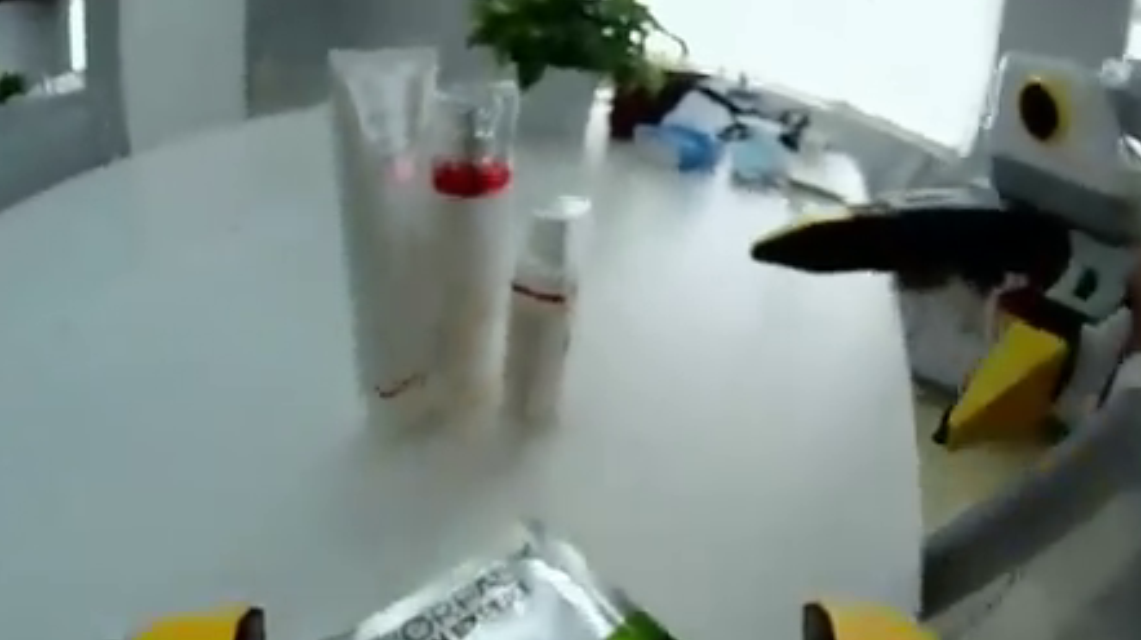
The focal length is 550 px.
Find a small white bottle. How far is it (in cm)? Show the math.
Position in the image: (545, 274)
Endpoints: (508, 303), (572, 312)
Apparent span = √((572 − 508)² + (312 − 303)²) = 65 px
Physical span ≈ 3.0 cm
Distance = focal length × physical span / apparent span = 550 × 3.0 / 65 = 25.4 cm
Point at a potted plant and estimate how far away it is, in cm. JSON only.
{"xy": [574, 27], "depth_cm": 76.6}
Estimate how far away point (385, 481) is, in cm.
25.7
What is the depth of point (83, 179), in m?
0.662
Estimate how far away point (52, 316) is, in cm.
34.1
